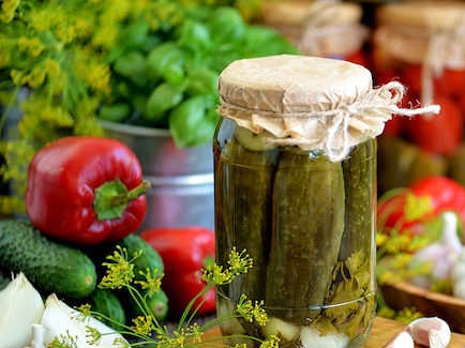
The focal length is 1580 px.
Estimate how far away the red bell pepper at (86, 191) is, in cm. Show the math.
Edge pixels: (26, 188), (148, 188)
Physical size ≈ 8.0 cm
Apparent size = 148 - 26 = 122 px
Distance from the camera = focal length · physical size / apparent size = 1580 · 8.0 / 122 = 103.6 cm
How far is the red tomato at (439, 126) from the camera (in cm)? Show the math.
Edge pixels: (438, 95), (438, 154)
Physical size ≈ 4.8 cm
Apparent size = 154 - 95 = 59 px
Distance from the camera = focal length · physical size / apparent size = 1580 · 4.8 / 59 = 128.5 cm
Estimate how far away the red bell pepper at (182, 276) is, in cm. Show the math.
Edge pixels: (177, 228), (177, 315)
Physical size ≈ 6.1 cm
Apparent size = 315 - 228 = 87 px
Distance from the camera = focal length · physical size / apparent size = 1580 · 6.1 / 87 = 110.8 cm
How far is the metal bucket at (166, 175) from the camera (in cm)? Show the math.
Edge pixels: (111, 137), (211, 138)
Physical size ≈ 7.4 cm
Apparent size = √((211 - 111)² + (138 - 137)²) = 100 px
Distance from the camera = focal length · physical size / apparent size = 1580 · 7.4 / 100 = 116.9 cm
